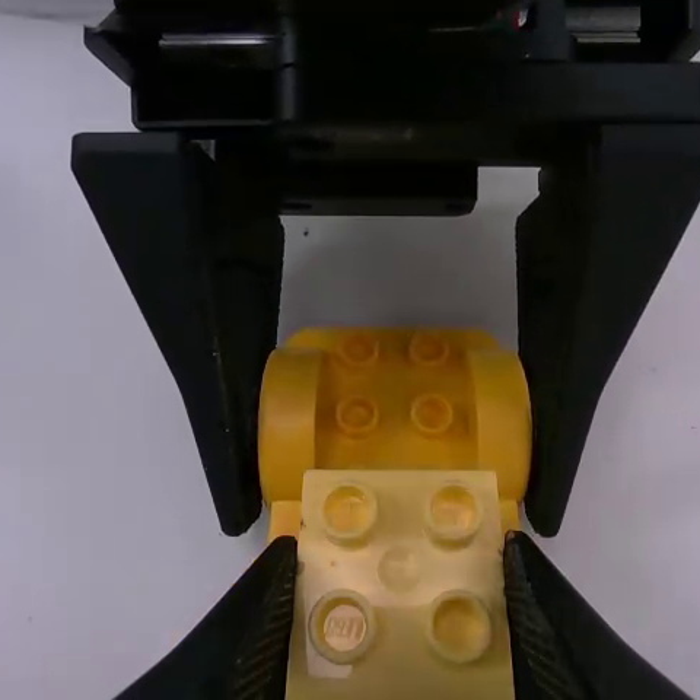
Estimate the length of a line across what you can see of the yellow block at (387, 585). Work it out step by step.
Physical size ≈ 3.1 cm
Opposite edges: (296, 585), (502, 585)
Apparent size = 502 - 296 = 206 px
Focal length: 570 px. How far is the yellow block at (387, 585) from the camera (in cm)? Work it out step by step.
Distance from the camera = focal length * physical size / apparent size = 570 * 3.1 / 206 = 8.6 cm
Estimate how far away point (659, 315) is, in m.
0.164
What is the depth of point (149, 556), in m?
0.134
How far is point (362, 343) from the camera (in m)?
0.124
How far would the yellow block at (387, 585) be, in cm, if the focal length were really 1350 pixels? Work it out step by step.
Distance from the camera = focal length * physical size / apparent size = 1350 * 3.1 / 206 = 20.3 cm
